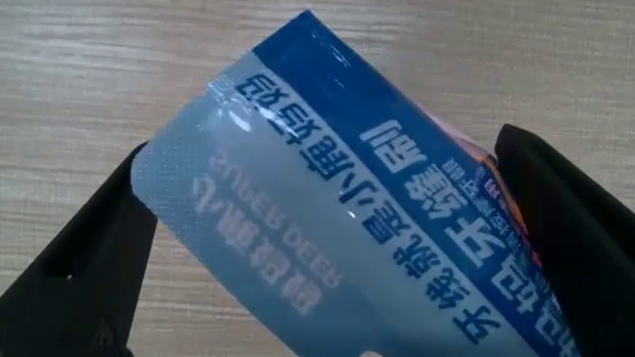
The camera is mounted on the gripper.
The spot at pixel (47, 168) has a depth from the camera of 0.23 m.
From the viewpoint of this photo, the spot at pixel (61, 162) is 0.23 m away.
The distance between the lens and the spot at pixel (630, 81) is 0.24 m.
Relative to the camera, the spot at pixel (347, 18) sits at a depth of 0.23 m.
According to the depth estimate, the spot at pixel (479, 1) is 0.23 m from the camera.
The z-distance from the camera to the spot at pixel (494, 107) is 0.24 m.
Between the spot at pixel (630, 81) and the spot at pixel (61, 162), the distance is 0.33 m.
